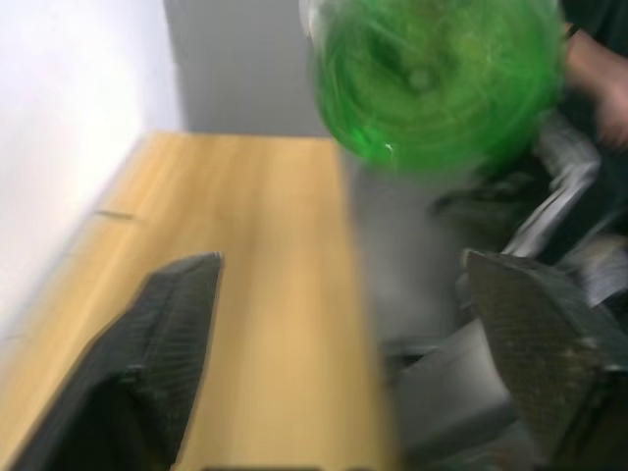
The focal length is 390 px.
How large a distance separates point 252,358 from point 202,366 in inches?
9.18

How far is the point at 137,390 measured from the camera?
0.191 feet

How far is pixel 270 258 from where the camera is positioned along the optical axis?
0.39 meters

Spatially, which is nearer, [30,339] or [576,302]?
[576,302]

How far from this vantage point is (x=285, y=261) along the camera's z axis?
15.31 inches

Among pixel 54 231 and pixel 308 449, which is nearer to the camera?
pixel 308 449

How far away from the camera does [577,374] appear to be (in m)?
0.06

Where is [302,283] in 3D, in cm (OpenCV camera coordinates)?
(-0.6, 4.8, 36.9)

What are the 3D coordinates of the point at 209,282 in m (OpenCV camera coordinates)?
(-0.023, 0.012, 0.090)

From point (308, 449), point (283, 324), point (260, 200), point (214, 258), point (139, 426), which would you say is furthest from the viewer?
point (260, 200)

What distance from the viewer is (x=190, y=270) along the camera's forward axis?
82 mm

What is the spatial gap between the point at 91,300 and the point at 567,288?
0.35 m

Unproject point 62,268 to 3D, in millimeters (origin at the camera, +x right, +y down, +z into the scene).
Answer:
(-226, 33, 353)

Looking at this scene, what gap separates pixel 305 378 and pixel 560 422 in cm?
24.8

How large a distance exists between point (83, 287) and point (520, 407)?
0.35 metres

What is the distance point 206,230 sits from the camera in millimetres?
412

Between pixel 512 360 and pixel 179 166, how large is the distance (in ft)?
1.59

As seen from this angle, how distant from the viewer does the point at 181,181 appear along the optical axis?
1.566 feet

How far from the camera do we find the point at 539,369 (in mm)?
71

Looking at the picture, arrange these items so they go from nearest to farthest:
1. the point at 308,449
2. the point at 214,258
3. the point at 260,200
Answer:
1. the point at 214,258
2. the point at 308,449
3. the point at 260,200

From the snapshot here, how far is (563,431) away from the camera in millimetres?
65

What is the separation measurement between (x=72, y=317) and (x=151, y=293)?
0.969ft
